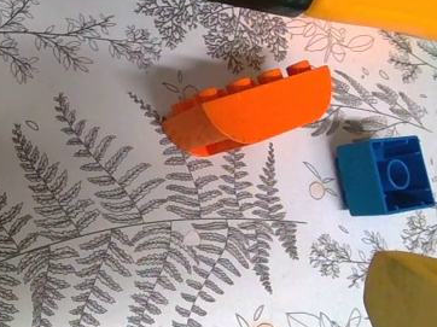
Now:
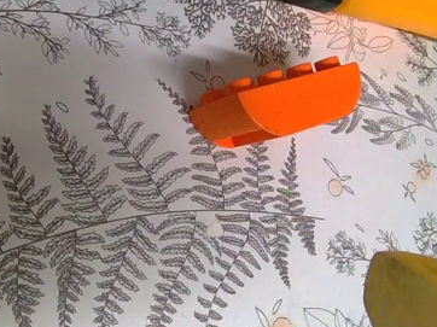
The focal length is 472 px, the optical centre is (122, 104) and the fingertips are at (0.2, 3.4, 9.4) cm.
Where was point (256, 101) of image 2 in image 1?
[222, 111]
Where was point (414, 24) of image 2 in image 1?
[390, 23]
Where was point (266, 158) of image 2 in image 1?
[243, 165]
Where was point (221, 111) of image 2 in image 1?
[193, 121]
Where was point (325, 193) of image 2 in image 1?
[306, 196]
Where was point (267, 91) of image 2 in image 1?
[233, 100]
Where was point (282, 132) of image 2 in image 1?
[250, 139]
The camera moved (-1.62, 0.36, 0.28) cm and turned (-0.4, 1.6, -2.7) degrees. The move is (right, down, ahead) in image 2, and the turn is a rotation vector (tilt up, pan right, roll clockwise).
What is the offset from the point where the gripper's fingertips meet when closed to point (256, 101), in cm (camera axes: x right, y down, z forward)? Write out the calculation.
Match in image 1: (222, 111)
Lens distortion: small
With the camera's turn undone = (222, 111) rotated by (0.4, -1.6, 2.7) degrees = (208, 112)
Shift in x = 208 - 256 = -48 px
Pixels from centre = 208 - 122 = 86 px
Depth = (focal length × move right - pixels from centre × move ahead) / shift = (472 × (-1.62) - 86 × 0.28) / (-48) = (-764.64 - 24.08) / (-48) = -788.72 / (-48) = 16.4 cm
Right of the camera = (x - centre x) × depth / focal length = (256 - 122) × 16.4 / 472 = 4.7 cm
Down from the camera = (y - centre y) × depth / focal length = (101 - 104) × 16.4 / 472 = -0.1 cm
From the fingertips = (right, down, depth) - fingertips = (4.7, -0.1, 16.4) - (0.2, 3.4, 9.4) = (4.5, -3.5, 7.0) cm
Between the fingers? no
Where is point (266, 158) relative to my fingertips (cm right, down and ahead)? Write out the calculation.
Match in image 1: (243, 165)
Lens distortion: small
With the camera's turn undone = (243, 165) rotated by (0.4, -1.6, 2.7) degrees = (226, 167)
Shift in x = 226 - 266 = -40 px
Pixels from centre = 226 - 122 = 104 px
Depth = (focal length × move right - pixels from centre × move ahead) / shift = (472 × (-1.62) - 104 × 0.28) / (-40) = (-764.64 - 29.12) / (-40) = -793.76 / (-40) = 19.8 cm
Right of the camera = (x - centre x) × depth / focal length = (266 - 122) × 19.8 / 472 = 6.0 cm
Down from the camera = (y - centre y) × depth / focal length = (158 - 104) × 19.8 / 472 = 2.3 cm
From the fingertips = (right, down, depth) - fingertips = (6.0, 2.3, 19.8) - (0.2, 3.4, 9.4) = (5.8, -1.1, 10.4) cm
Between the fingers? no
